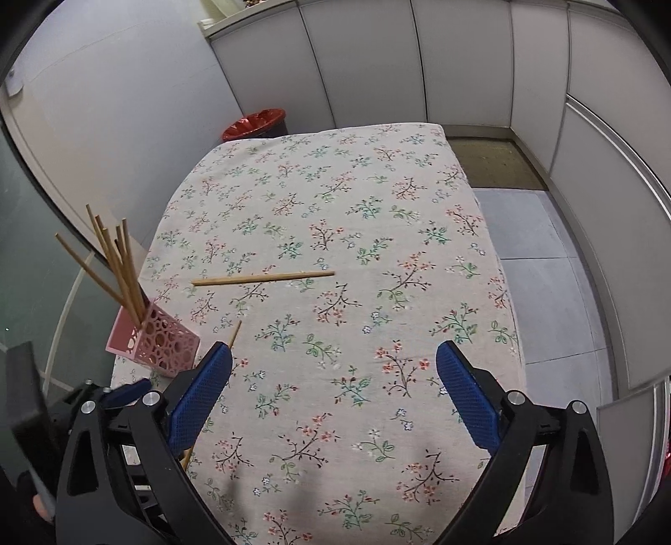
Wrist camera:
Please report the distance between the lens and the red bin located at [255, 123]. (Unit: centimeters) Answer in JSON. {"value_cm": 88.9}
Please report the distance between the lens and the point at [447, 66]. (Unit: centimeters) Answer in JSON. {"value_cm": 67.1}
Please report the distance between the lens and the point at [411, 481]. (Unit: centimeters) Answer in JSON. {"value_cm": 16.4}
